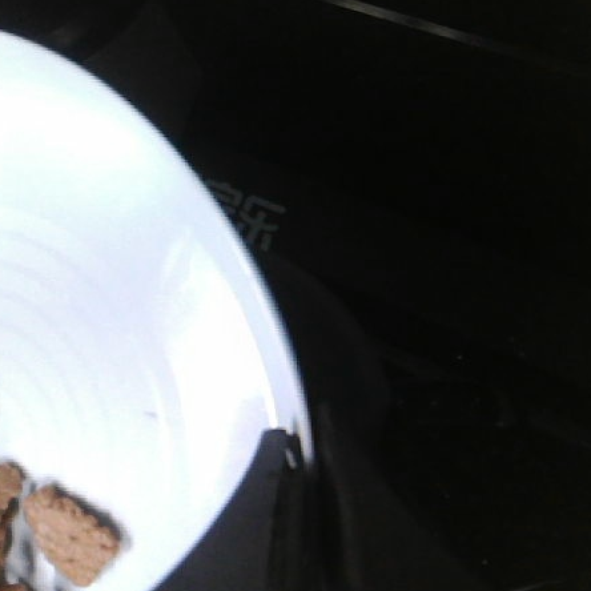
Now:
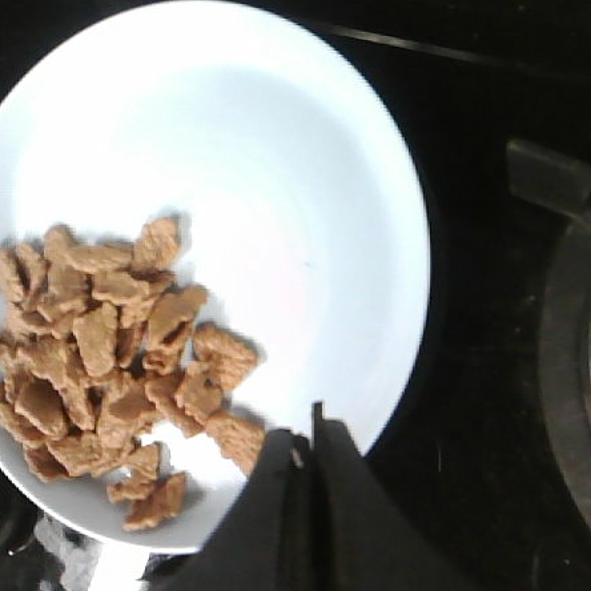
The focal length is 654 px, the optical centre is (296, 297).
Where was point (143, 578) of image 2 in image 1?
hidden
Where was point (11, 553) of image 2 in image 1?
hidden
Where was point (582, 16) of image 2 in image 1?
out of view
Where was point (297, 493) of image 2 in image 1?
on the gripper
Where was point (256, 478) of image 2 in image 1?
on the gripper
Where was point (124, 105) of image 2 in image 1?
out of view
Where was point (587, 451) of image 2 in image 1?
out of view
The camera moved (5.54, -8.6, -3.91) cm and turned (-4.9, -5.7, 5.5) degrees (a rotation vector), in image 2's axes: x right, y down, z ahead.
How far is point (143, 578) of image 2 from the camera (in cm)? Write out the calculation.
Match in image 1: hidden, so can't triangulate
Depth by eye: about 23.9 cm
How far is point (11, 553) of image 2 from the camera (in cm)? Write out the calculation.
Match in image 1: hidden, so can't triangulate
Depth by eye: about 25.9 cm
